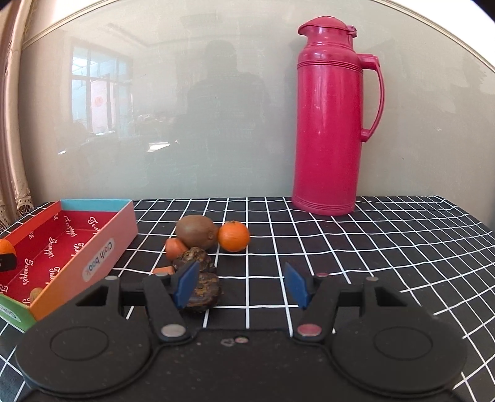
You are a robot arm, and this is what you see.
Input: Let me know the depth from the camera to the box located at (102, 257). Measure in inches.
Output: 9.2 inches
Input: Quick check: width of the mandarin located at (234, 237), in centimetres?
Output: 4.2 centimetres
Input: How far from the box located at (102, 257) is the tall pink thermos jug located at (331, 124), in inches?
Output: 15.7 inches
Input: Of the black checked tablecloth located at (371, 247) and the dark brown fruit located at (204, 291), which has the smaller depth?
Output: the dark brown fruit
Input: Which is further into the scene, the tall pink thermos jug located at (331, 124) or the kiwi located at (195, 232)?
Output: the tall pink thermos jug
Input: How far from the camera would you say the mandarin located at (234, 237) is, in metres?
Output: 0.291 metres
